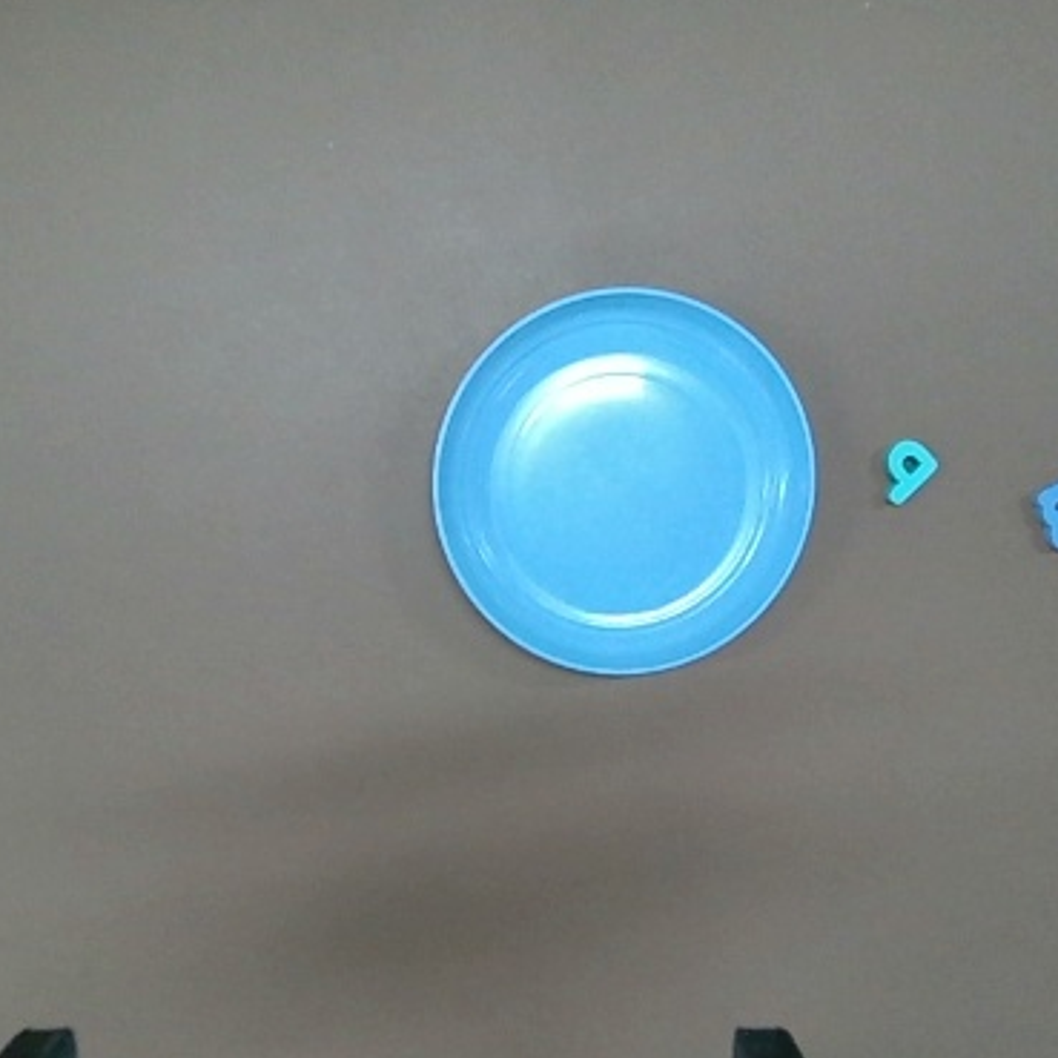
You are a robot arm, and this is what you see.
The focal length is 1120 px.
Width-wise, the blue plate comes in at 19 cm.
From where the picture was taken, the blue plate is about 58 cm away.
